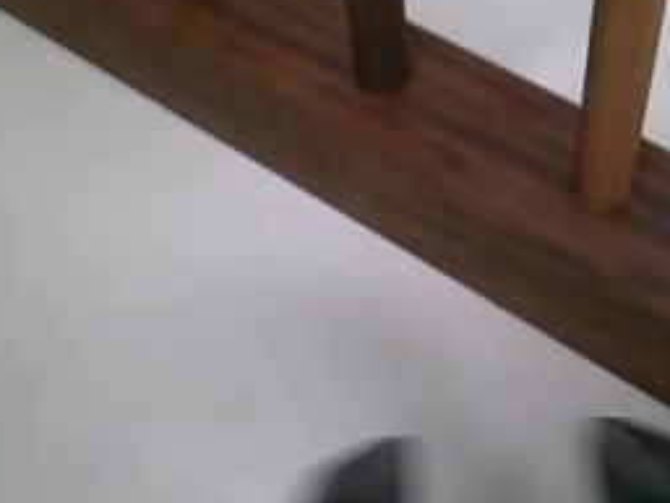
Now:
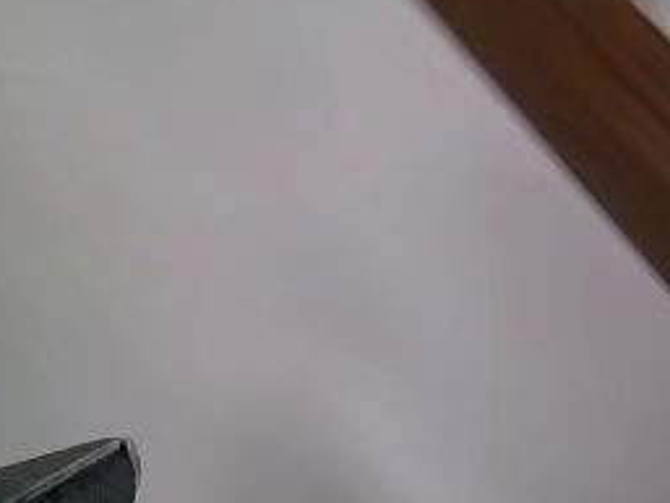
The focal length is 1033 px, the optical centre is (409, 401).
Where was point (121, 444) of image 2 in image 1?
on the gripper
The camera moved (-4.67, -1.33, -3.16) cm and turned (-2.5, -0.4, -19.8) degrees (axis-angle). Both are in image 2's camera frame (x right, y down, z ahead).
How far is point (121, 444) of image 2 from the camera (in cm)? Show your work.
In image 1: it moves with the camera, so can't triangulate
Depth ≈ 9.7 cm
